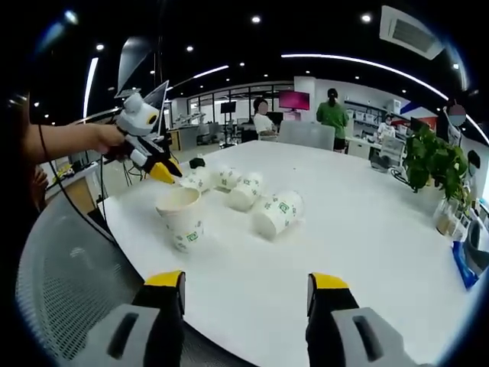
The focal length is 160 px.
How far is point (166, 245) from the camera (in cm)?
26.2
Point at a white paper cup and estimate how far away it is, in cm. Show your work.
Pixel: (241, 198)
Edges: (235, 209), (258, 174)
Size in pixels = √((258 − 235)² + (209 − 174)²) = 42 px
True size ≈ 9.7 cm
Depth = focal length × true size / size in pixels = 160 × 9.7 / 42 = 37.0 cm
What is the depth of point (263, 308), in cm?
16.4
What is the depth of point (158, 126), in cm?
51.4
